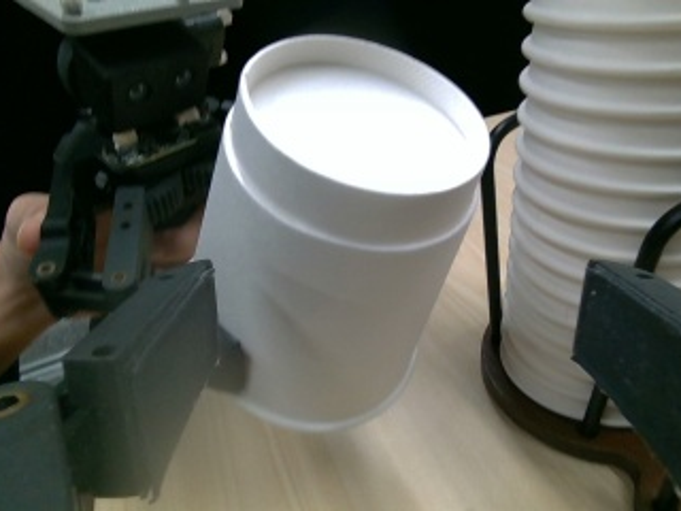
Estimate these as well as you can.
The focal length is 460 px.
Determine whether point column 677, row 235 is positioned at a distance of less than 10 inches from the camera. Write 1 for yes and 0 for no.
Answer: 1
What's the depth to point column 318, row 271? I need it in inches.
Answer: Approx. 4.0 inches
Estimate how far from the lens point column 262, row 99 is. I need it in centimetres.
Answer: Approx. 10.5 centimetres
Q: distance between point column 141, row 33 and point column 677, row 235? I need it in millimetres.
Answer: Approx. 197 millimetres
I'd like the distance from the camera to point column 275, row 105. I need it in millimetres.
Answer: Approx. 106 millimetres
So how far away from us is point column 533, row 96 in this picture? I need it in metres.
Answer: Approx. 0.160 metres
